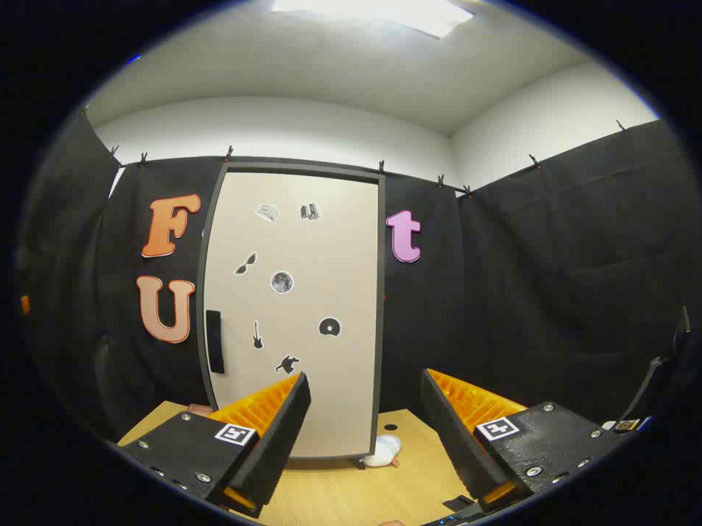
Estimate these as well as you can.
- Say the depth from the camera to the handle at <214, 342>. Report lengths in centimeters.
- 39.3 cm
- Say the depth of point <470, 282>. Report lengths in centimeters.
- 116.1 cm
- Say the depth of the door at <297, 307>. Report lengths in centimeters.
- 47.4 cm
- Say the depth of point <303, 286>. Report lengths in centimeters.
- 48.4 cm
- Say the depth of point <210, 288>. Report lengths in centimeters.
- 43.6 cm
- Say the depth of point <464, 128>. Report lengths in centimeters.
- 204.8 cm
